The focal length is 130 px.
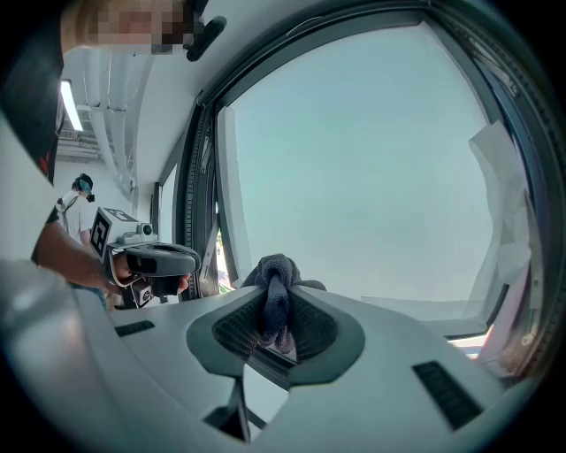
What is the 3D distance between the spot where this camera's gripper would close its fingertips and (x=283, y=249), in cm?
27.3

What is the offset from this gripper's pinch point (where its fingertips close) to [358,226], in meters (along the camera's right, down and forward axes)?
(0.166, -0.047, 0.152)

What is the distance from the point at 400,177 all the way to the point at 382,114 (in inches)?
5.51

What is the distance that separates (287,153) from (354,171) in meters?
0.177

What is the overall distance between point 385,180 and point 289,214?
0.770 feet

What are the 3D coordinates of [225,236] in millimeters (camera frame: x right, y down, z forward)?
(-215, 51, 482)

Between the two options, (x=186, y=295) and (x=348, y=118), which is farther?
(x=186, y=295)

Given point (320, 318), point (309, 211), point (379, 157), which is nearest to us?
point (320, 318)

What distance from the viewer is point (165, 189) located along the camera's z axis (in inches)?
52.82

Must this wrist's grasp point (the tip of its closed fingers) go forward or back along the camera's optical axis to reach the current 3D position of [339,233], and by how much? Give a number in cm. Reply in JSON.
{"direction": "forward", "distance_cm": 17.8}

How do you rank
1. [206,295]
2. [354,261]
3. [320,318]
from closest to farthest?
[320,318]
[354,261]
[206,295]

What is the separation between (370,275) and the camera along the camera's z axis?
9.80 inches

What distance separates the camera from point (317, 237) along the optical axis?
0.315 meters

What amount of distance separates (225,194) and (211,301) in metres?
0.473

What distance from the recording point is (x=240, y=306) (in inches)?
2.67

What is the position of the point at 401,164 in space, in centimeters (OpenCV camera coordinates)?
(22.7, -11.3, 19.3)

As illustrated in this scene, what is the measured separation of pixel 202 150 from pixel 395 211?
0.604 meters

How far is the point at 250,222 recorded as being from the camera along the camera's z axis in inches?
17.40

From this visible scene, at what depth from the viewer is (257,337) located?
8.6 cm

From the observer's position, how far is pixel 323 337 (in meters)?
0.061

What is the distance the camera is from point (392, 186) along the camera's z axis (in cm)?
21.1

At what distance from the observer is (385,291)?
231mm

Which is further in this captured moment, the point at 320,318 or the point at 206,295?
the point at 206,295

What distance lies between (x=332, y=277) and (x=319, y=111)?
0.412 m

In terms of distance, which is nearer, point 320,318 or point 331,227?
point 320,318

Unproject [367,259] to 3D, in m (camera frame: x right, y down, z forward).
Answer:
(0.181, 0.078, 0.252)

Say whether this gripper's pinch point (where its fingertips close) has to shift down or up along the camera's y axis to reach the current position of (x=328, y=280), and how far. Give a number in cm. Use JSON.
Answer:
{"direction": "down", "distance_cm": 9.1}
